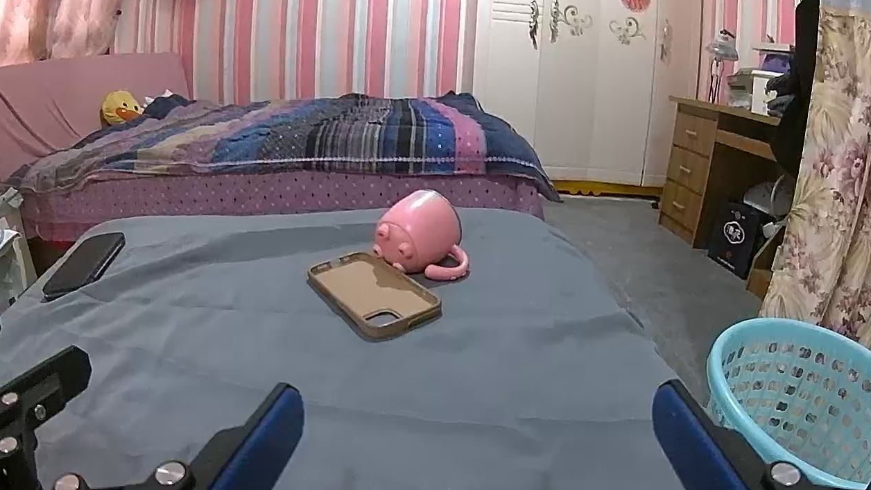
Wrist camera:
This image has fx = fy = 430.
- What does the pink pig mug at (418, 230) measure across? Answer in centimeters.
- Around 9.0 cm across.
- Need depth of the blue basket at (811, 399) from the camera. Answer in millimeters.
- Looks like 351 mm.
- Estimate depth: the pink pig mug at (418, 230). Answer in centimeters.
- Approximately 41.8 cm.
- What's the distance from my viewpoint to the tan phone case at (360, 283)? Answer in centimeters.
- It's 40.8 cm away.
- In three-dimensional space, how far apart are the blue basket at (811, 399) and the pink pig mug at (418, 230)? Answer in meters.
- About 0.477 m.
